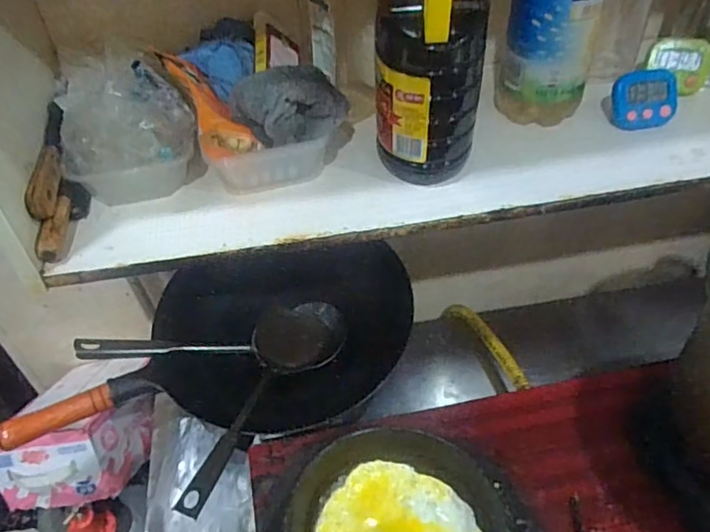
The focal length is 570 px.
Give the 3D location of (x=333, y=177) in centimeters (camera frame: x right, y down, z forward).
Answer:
(-2.4, -9.8, 64.2)

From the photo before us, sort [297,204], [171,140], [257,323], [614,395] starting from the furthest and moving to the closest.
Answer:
[257,323] > [614,395] > [297,204] > [171,140]

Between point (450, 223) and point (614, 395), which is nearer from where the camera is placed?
point (450, 223)

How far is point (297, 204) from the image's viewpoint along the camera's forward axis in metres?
0.614

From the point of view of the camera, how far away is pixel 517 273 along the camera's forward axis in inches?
43.68

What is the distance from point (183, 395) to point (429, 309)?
503 mm

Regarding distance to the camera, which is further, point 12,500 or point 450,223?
point 12,500

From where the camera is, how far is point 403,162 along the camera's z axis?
62.0 cm

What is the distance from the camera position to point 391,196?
2.013 feet

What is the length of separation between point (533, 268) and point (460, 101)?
0.612 meters

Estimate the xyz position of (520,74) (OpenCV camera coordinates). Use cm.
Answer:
(17.8, -20.7, 63.7)

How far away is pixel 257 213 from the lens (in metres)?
0.604

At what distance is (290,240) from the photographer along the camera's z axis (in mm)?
567

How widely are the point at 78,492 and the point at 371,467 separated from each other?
19.31 inches

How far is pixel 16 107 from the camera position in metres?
0.538

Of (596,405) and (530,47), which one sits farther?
(596,405)

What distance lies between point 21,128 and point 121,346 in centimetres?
31.3

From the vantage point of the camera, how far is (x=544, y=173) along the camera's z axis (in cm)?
62.6

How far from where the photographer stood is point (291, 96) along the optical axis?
21.92 inches

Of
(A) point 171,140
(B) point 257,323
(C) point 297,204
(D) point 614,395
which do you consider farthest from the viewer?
(B) point 257,323

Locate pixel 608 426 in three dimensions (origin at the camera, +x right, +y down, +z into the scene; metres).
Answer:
(0.296, 0.189, 0.701)

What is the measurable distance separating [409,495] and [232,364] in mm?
323
